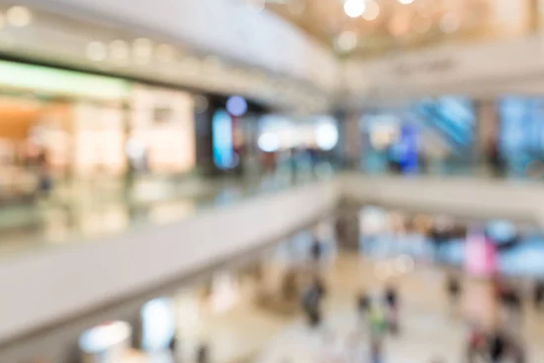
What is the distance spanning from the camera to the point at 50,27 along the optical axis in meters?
6.02

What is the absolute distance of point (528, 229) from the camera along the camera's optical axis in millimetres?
11559

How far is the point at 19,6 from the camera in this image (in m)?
4.62

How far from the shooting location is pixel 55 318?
15.4 ft

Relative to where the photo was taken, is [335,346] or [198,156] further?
[198,156]

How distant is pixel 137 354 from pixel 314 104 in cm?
982

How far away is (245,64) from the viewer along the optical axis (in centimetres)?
871

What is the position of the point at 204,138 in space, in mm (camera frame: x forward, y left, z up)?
(13973, 1984, 1259)

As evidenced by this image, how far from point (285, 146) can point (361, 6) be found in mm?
5445

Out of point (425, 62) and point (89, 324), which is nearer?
point (89, 324)

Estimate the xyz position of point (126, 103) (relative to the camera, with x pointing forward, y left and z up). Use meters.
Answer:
(10.46, 3.18, 1.71)

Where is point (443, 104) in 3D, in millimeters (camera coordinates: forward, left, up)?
(15959, -5659, 2544)

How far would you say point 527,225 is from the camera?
1133 centimetres

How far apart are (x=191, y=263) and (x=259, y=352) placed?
12.0 ft

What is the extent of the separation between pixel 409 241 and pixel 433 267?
87.3 inches

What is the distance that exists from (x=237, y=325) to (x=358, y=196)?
5501 mm

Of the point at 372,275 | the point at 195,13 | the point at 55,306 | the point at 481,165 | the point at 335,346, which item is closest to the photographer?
the point at 55,306

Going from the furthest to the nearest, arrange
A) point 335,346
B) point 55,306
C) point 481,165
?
point 481,165
point 335,346
point 55,306

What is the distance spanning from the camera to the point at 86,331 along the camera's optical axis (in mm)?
5035

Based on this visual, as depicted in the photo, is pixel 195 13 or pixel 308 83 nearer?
pixel 195 13

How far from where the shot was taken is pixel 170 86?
11.5 metres

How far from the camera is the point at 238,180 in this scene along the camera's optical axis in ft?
30.8

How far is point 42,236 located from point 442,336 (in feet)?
27.7
